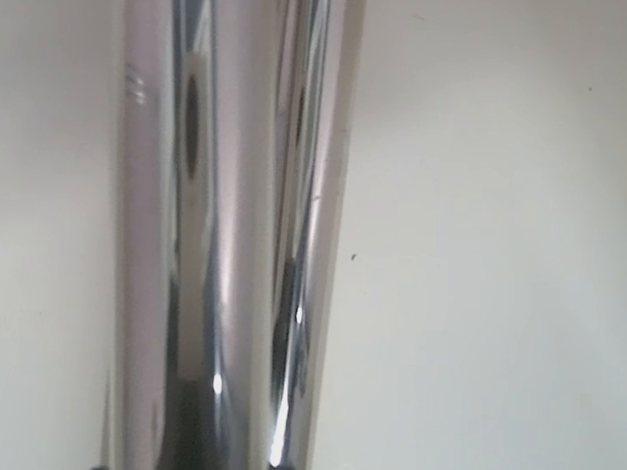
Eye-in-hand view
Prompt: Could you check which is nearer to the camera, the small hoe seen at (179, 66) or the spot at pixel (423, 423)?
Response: small hoe seen at (179, 66)

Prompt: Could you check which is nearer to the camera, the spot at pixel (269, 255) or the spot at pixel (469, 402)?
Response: spot at pixel (269, 255)

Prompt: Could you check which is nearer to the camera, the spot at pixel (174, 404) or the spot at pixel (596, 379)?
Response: spot at pixel (174, 404)

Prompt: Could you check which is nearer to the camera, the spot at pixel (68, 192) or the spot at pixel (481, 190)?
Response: spot at pixel (68, 192)

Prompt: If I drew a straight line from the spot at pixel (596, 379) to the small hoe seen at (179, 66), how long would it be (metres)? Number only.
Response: 0.155

